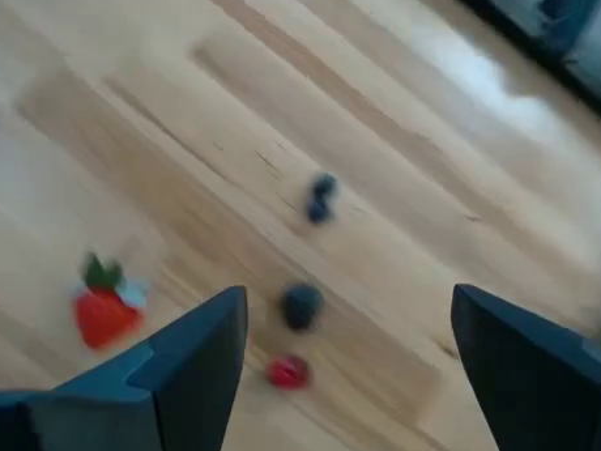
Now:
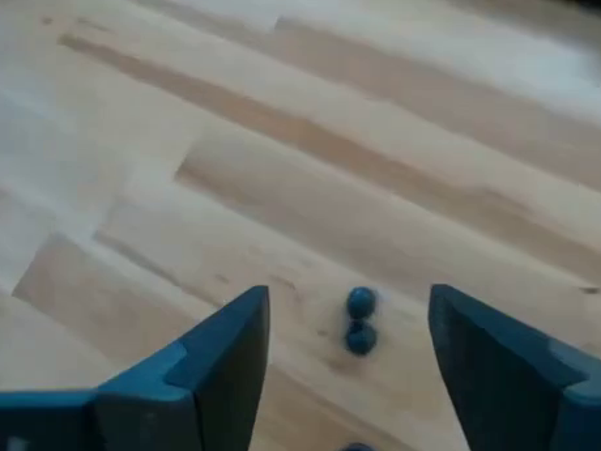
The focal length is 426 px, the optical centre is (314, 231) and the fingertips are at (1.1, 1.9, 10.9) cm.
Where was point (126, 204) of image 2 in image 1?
[138, 63]
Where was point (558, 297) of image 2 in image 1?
[453, 218]
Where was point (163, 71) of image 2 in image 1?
out of view
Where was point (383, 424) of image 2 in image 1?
[324, 278]
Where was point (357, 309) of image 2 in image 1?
[319, 188]
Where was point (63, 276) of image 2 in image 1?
[68, 107]
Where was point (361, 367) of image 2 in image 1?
[314, 236]
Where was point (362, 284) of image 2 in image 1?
[324, 171]
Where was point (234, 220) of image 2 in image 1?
[232, 103]
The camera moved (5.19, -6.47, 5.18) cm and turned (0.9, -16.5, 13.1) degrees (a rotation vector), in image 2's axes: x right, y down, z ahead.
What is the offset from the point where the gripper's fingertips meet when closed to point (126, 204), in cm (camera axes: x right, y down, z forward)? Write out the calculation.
Same point in image 1: (138, 63)
Lens distortion: small
Without the rotation = (138, 63) rotated by (-0.9, 16.5, -13.1) degrees = (240, 111)
Shift in x = 240 - 126 = 114 px
Pixels from centre = 240 - 314 = -74 px
Depth = (focal length × move right - pixels from centre × move ahead) / shift = (426 × 5.19 - (-74) × 5.18) / 114 = (2210.94 - (-383.32)) / 114 = 2594.26 / 114 = 22.8 cm
Right of the camera = (x - centre x) × depth / focal length = (126 - 314) × 22.8 / 426 = -10.1 cm
Down from the camera = (y - centre y) × depth / focal length = (204 - 231) × 22.8 / 426 = -1.4 cm
From the fingertips = (right, down, depth) - fingertips = (-10.1, -1.4, 22.8) - (1.1, 1.9, 10.9) = (-11.2, -3.3, 11.9) cm
If I closed now, would that point be between the fingertips? no
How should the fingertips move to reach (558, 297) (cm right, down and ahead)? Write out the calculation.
Same point in image 1: (453, 218)
Lens distortion: small
Without the rotation = (453, 218) rotated by (-0.9, 16.5, -13.1) degrees = (599, 172)
Shift in y = 172 - 297 = -125 px
Pixels from centre = 172 - 231 = -59 px
Depth = (focal length × move down - pixels from centre × move ahead) / shift = (426 × (-6.47) - (-59) × 5.18) / (-125) = (-2756.22 - (-305.62)) / (-125) = -2450.6 / (-125) = 19.6 cm
Right of the camera = (x - centre x) × depth / focal length = (558 - 314) × 19.6 / 426 = 11.2 cm
Down from the camera = (y - centre y) × depth / focal length = (297 - 231) × 19.6 / 426 = 3.0 cm
From the fingertips = (right, down, depth) - fingertips = (11.2, 3.0, 19.6) - (1.1, 1.9, 10.9) = (10.1, 1.1, 8.7) cm
If I closed now, would that point be between the fingertips? no
